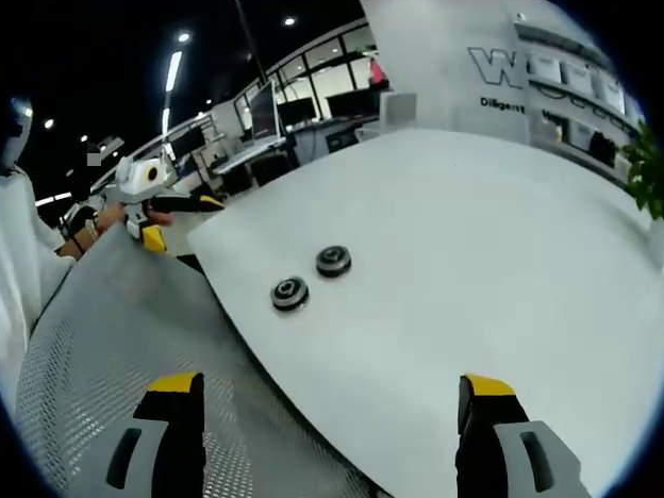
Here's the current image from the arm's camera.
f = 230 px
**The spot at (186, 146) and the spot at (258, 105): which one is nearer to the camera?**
spot at (258, 105)

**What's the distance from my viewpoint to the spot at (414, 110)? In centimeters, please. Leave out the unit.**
158.6

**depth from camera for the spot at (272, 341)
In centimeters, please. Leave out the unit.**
20.9

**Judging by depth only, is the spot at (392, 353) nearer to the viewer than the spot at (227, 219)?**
yep

